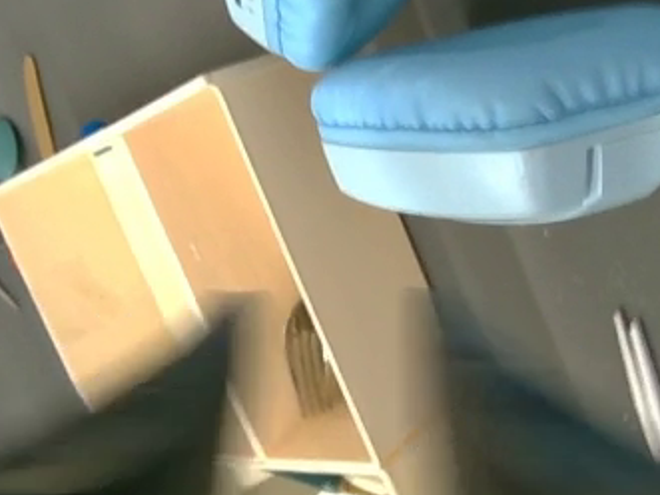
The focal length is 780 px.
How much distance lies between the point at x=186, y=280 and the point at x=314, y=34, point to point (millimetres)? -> 145 millimetres
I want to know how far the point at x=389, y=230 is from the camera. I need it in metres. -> 0.34 metres
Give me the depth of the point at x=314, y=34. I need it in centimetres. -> 24 centimetres
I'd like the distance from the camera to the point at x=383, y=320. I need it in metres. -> 0.33 metres
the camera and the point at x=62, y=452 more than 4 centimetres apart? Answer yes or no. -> Yes
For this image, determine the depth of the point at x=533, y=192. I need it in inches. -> 8 inches
